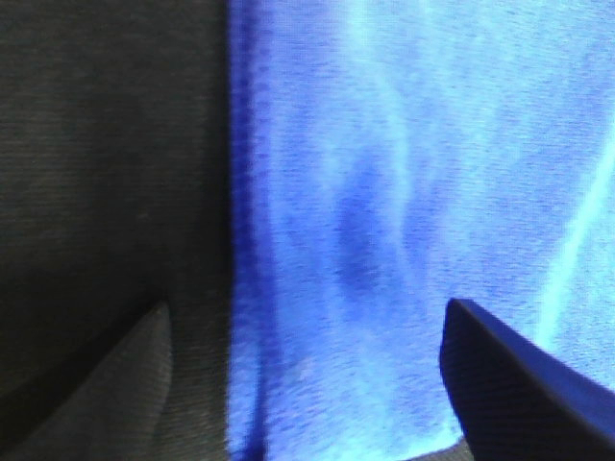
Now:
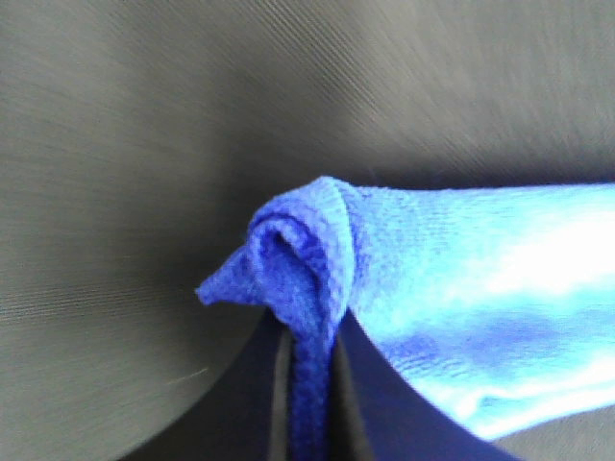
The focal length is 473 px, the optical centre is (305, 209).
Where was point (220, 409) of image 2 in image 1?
on the gripper
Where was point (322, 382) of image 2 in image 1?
on the gripper
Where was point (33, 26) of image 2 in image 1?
out of view
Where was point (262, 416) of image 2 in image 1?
on the gripper
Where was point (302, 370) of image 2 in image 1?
moved
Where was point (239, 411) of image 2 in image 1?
on the gripper
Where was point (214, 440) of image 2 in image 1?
on the gripper
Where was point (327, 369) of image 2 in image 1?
on the gripper
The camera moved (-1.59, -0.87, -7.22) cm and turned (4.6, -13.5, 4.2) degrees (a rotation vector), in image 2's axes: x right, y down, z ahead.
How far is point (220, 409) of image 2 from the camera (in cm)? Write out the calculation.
Match in image 1: it moves with the camera, so can't triangulate
Depth ~ 7.1 cm
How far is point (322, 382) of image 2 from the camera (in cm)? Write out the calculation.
Match in image 1: it moves with the camera, so can't triangulate
Depth ~ 9.7 cm
